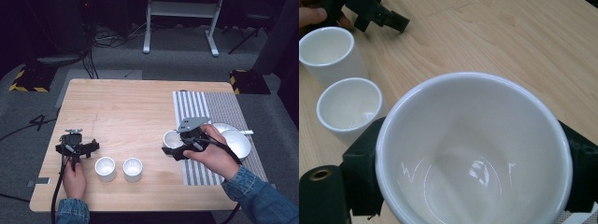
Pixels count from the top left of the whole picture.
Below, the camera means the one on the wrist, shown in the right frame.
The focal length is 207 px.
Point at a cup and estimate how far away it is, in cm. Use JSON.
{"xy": [474, 151], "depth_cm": 10.7}
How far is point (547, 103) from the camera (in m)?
0.288
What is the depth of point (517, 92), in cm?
8.3
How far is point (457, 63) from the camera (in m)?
0.319
